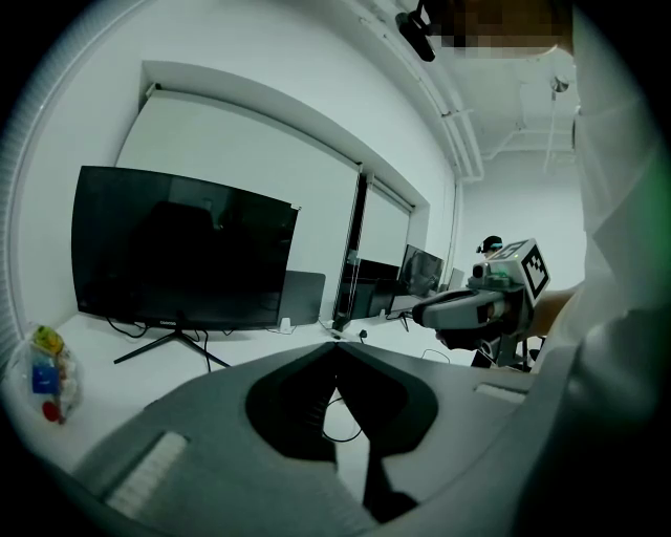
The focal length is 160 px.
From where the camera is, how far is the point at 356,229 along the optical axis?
3.758 feet

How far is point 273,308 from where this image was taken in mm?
449

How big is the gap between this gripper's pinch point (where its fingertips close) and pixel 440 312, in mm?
118

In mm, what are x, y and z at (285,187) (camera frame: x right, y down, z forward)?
(-241, -394, 719)

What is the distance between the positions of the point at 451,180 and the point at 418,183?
1428 millimetres

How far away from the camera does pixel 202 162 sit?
47.5cm

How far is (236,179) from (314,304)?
655mm

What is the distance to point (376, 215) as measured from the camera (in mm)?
1239

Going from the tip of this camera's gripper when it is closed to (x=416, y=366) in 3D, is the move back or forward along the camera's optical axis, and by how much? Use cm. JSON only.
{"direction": "back", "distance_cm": 5.0}

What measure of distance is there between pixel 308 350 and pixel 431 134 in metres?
2.474

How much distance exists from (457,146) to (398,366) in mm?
2711

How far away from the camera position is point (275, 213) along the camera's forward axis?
0.387 meters

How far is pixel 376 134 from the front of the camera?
84.9cm

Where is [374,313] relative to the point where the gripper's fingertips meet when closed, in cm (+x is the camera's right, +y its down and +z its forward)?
(24.6, 24.0, 83.9)

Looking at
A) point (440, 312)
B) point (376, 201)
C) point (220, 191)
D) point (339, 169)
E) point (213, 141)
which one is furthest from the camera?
point (376, 201)

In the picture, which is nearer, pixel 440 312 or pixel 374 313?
pixel 440 312

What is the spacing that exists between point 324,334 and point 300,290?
0.224 m

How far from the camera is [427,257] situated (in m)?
0.888

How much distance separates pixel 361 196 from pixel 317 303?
867 mm

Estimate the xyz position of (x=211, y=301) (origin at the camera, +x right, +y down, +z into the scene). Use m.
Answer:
(-0.317, 0.091, 0.343)

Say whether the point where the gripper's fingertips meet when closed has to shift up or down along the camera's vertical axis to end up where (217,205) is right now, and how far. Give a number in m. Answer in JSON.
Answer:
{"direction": "up", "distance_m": 0.195}

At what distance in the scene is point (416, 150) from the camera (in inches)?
47.04

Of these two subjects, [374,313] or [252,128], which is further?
[374,313]

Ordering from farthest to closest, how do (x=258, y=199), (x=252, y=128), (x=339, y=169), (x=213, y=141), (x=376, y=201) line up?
(x=376, y=201)
(x=339, y=169)
(x=252, y=128)
(x=213, y=141)
(x=258, y=199)

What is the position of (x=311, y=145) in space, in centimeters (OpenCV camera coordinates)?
(-12.6, -68.6, 76.1)

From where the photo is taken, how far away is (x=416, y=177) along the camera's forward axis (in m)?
1.211
